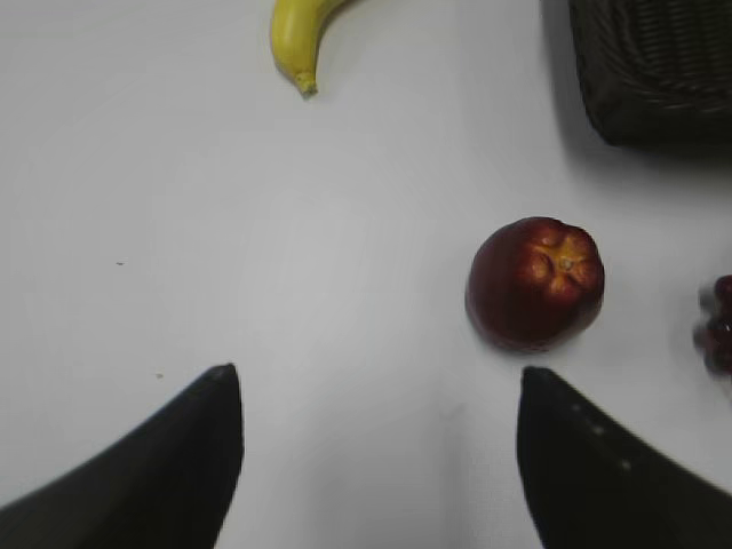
<question>what is distance of pixel (434, 317) to the camera
Answer in cm.</question>
<answer>35.2 cm</answer>
<question>Give the range difference of pixel (217, 63) relative to pixel (205, 411). Answer in cm.</question>
<answer>29.6 cm</answer>
<question>From where this photo was taken, how far away is pixel (160, 36)? Answer in cm.</question>
<answer>39.7 cm</answer>
<question>Seen from the camera, which is farther off, pixel (636, 204) or pixel (133, 477)?</question>
<answer>pixel (636, 204)</answer>
<question>distance camera pixel (651, 30)
Answer in cm.</question>
<answer>39.0 cm</answer>
